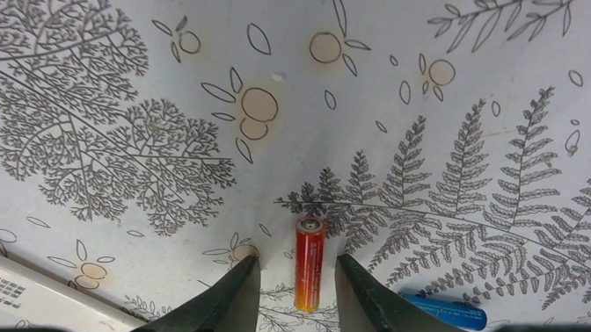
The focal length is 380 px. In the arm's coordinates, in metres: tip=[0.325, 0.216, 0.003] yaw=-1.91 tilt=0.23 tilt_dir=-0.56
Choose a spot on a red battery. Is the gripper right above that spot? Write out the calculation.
Red battery: at (309, 263)
Going straight down, the gripper lands at: (297, 261)
Offset right in the image ≈ 0.004 m
Offset up in the image ≈ 0.004 m
Image right, in the arm's axes = (cos(yaw), sin(yaw)) = (cos(-1.91), sin(-1.91)) = (-0.333, -0.943)
Image up, in the arm's axes = (-sin(yaw), cos(yaw)) = (0.943, -0.333)
Move = offset right × image right + offset up × image up = 0.004 × (-0.333, -0.943) + 0.004 × (0.943, -0.333) = (0.002, -0.005) m
Goal = tip + move = (0.325, 0.216) + (0.002, -0.005) = (0.327, 0.211) m
Length of the move = √(0.002² + (-0.005)²) = 0.005 m
Lined up (within 0.02 m)? 0.005 < 0.02, so yes
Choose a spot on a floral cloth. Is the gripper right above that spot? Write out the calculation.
Floral cloth: at (98, 105)
Going straight down, the gripper lands at: (297, 261)
Offset right in the image ≈ -0.056 m
Offset up in the image ≈ 0.066 m
Image right, in the arm's axes = (cos(yaw), sin(yaw)) = (cos(-1.91), sin(-1.91)) = (-0.333, -0.943)
Image up, in the arm's axes = (-sin(yaw), cos(yaw)) = (0.943, -0.333)
Move = offset right × image right + offset up × image up = -0.056 × (-0.333, -0.943) + 0.066 × (0.943, -0.333) = (0.081, 0.031) m
Goal = tip + move = (0.325, 0.216) + (0.081, 0.031) = (0.406, 0.247) m
Length of the move = √(0.081² + 0.031²) = 0.087 m
Lined up (within 0.02 m)? 0.087 ≥ 0.02, so no
